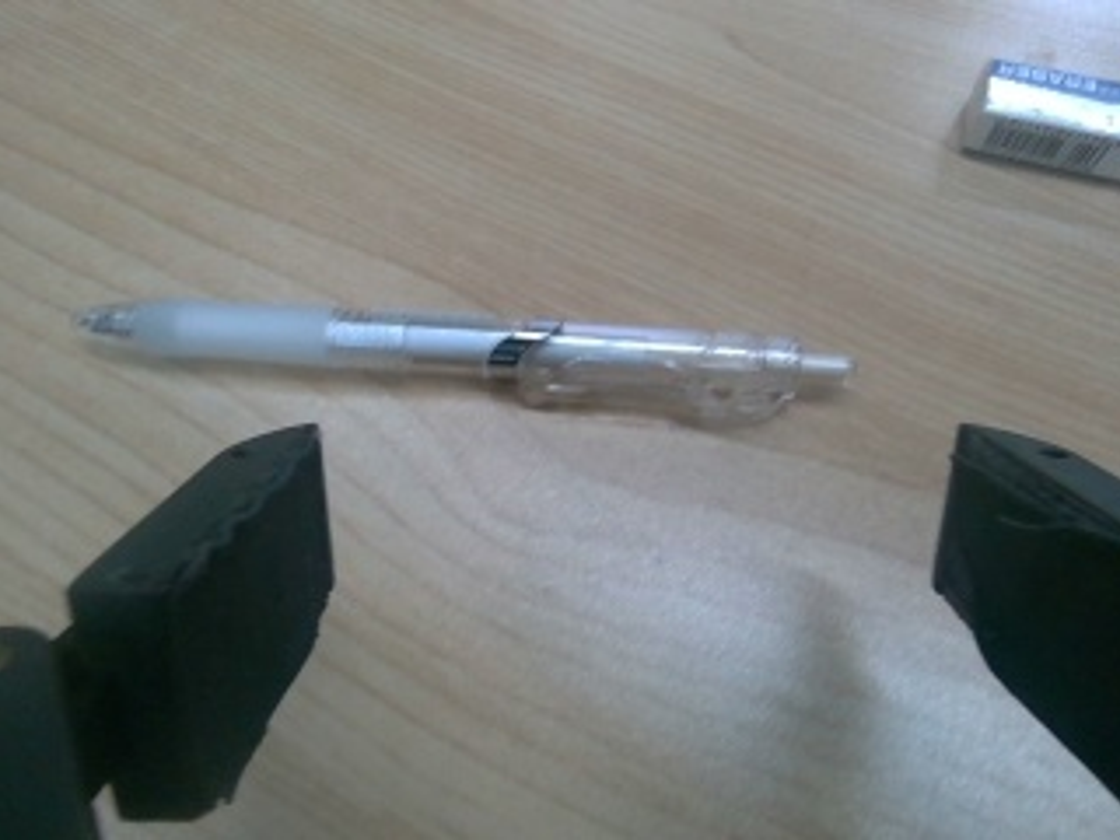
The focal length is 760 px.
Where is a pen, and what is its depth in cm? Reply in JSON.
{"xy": [719, 376], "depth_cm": 13.7}
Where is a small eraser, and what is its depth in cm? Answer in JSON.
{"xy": [1065, 120], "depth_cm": 15.5}
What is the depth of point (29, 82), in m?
0.19
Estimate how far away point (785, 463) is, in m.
0.14
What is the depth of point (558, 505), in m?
0.14
